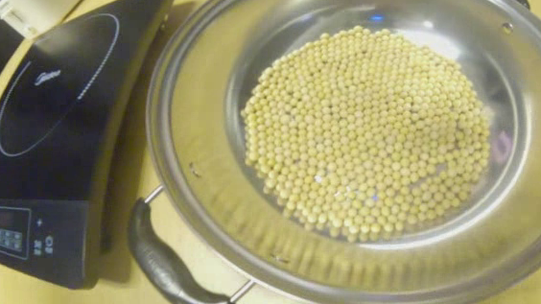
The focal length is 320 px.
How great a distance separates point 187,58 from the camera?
21.5cm

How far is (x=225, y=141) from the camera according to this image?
0.736 ft

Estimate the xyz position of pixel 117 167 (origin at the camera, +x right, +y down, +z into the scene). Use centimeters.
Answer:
(-14.4, 1.1, 26.3)

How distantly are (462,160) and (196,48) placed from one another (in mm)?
216

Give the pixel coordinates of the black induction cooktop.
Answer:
(55, 131)

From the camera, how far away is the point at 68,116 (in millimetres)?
235

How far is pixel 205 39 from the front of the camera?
0.224 meters

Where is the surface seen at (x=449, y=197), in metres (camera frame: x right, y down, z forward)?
(0.119, 0.031, 0.177)

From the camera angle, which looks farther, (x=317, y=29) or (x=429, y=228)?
(x=317, y=29)

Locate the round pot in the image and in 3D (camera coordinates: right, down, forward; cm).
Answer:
[371,131], at (7.1, -1.8, 21.0)

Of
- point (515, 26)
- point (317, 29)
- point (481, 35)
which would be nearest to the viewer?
point (515, 26)

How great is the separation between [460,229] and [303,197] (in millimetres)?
107

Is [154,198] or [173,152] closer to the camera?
[173,152]

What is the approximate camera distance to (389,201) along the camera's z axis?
0.187 meters

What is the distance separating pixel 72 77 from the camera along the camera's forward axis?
0.848 feet

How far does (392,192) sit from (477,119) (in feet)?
0.316

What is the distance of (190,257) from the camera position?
21.8cm

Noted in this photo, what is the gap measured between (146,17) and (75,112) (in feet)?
0.420

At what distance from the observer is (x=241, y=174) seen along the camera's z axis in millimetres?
215
